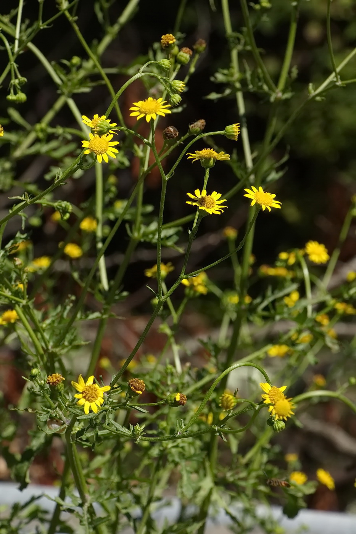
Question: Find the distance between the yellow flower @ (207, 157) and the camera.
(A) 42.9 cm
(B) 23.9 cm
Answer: (A)

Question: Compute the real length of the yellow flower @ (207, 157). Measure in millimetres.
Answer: 22 mm

